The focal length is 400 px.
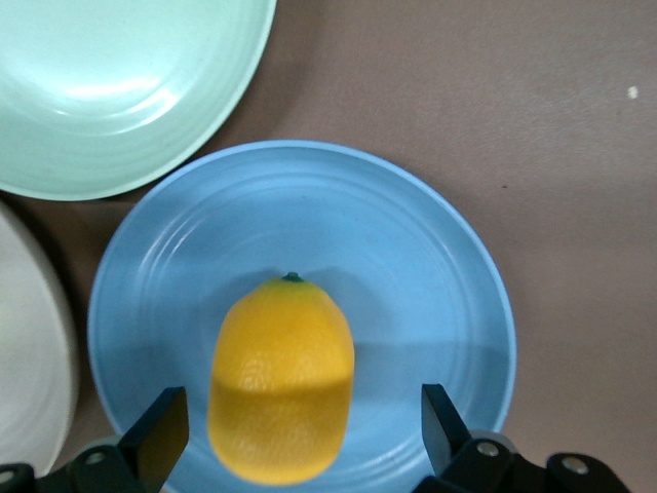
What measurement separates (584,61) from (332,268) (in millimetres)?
142

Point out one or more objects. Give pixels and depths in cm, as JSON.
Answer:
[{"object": "blue plate", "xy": [410, 266], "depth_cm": 18.0}, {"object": "lemon", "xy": [283, 375], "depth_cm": 14.4}]

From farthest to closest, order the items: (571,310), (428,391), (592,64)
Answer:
(571,310)
(592,64)
(428,391)

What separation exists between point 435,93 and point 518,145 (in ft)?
0.14

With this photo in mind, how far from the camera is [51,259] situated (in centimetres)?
20.9

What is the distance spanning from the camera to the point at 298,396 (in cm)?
14.4

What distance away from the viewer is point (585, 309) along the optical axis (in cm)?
19.0

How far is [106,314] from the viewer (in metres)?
0.19

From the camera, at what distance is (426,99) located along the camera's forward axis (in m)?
0.18

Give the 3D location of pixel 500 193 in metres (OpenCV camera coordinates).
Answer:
(0.078, -0.025, 0.183)

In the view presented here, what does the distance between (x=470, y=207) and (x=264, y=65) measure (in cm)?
11.5

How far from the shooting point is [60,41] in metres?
0.18

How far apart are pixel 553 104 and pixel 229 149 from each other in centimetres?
14.2

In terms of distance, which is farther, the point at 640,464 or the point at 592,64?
the point at 640,464

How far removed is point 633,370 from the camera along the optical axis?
0.19 metres

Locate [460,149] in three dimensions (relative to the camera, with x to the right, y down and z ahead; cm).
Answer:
(5.9, -4.5, 18.0)

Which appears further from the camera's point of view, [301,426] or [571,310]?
[571,310]

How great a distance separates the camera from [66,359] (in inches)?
7.50
